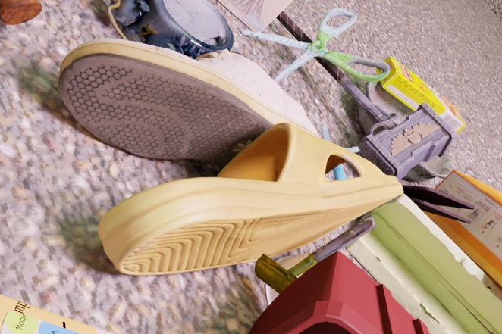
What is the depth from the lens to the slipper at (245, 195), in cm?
49.2
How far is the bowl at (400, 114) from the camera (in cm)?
87.6
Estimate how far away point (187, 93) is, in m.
0.49
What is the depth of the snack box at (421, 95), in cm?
92.3
